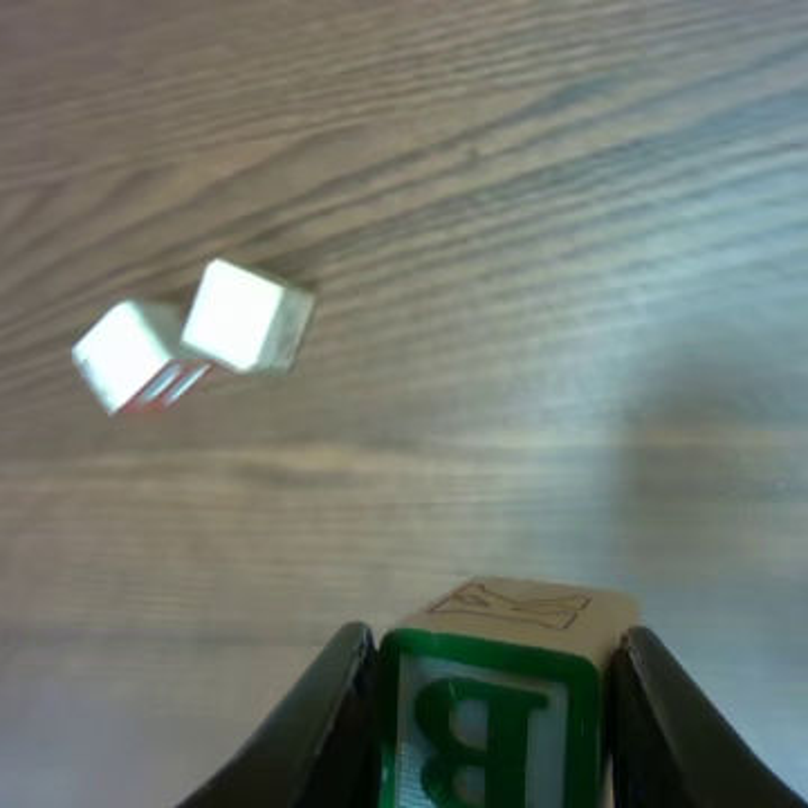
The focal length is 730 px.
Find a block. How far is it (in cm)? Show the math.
Location: (494, 660)
Edges: (380, 692), (602, 692)
Span in pixels = 602 − 380 = 222 px
Actual span ≈ 2.7 cm
Depth = focal length × actual span ÷ span in pixels = 730 × 2.7 ÷ 222 = 8.9 cm
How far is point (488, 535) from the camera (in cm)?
26.6
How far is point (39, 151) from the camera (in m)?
0.314
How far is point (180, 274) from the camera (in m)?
0.297
